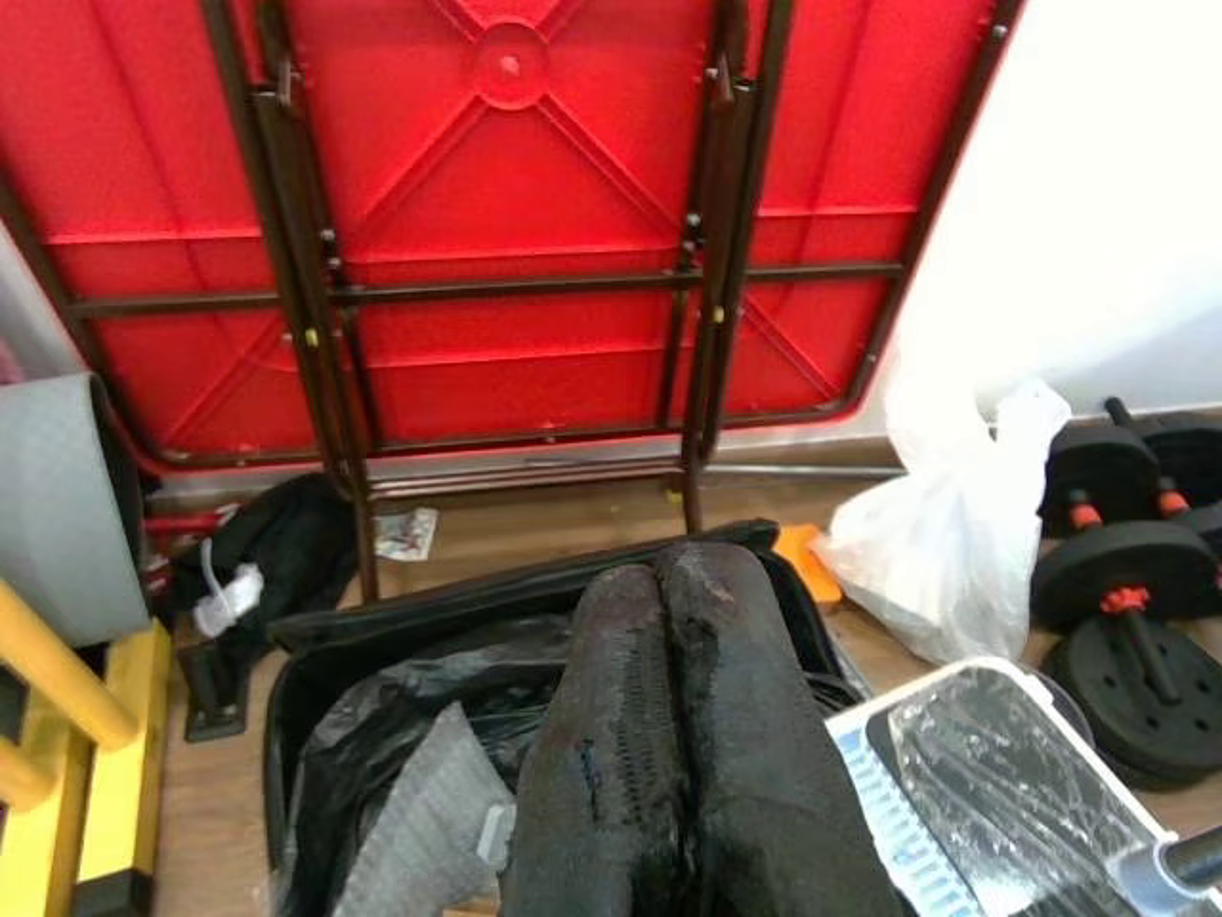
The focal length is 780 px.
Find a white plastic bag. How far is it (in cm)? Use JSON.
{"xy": [936, 549], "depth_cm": 94.8}
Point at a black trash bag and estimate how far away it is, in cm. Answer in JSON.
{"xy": [503, 669], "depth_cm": 63.7}
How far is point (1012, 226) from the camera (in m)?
0.93
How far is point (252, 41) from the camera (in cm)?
55.5
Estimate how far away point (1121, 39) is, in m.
0.78
